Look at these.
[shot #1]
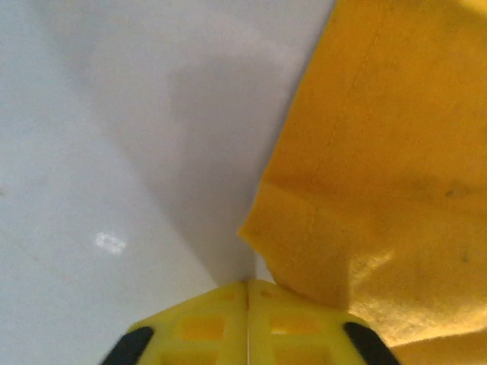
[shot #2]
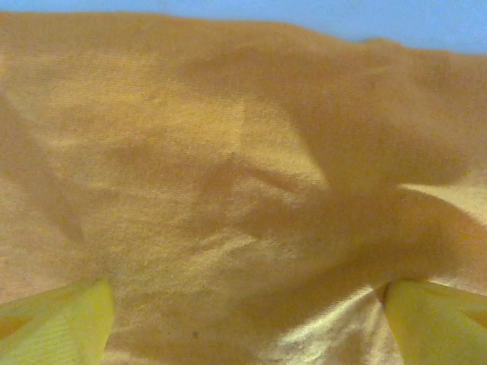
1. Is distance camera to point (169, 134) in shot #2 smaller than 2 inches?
No.
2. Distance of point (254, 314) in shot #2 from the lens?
4 inches.
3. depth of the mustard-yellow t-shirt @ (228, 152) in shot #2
3 inches.
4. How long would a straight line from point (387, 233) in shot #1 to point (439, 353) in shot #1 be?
2 inches.
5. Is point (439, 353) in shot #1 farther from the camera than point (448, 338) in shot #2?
Yes.
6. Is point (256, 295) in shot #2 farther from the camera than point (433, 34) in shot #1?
Yes.
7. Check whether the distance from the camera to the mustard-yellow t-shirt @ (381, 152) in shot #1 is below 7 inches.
Yes.
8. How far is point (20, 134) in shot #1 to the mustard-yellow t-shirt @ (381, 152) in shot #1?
4 inches.
